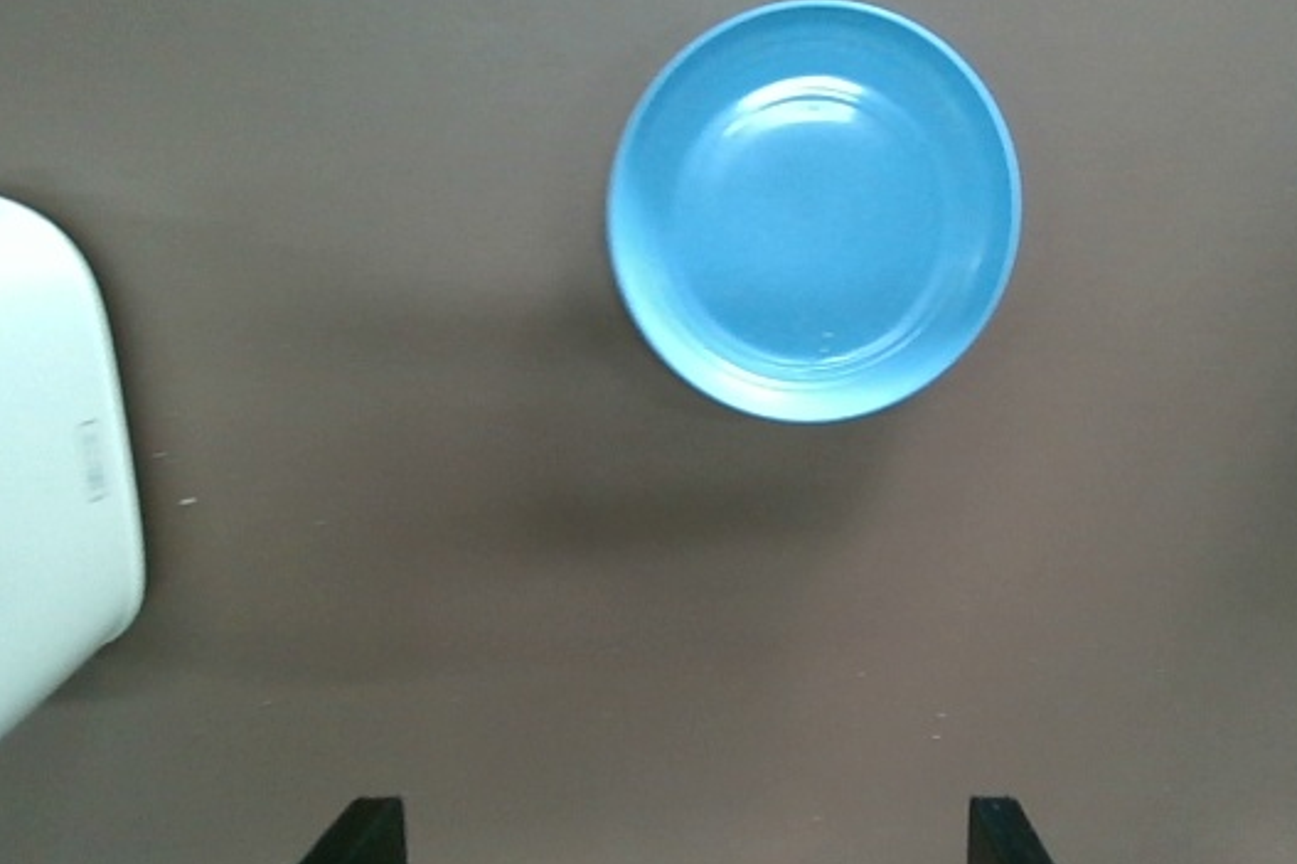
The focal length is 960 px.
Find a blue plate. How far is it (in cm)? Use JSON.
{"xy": [818, 198], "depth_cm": 47.1}
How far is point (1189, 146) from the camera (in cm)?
48.8
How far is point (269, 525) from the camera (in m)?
0.498
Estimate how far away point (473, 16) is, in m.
0.432
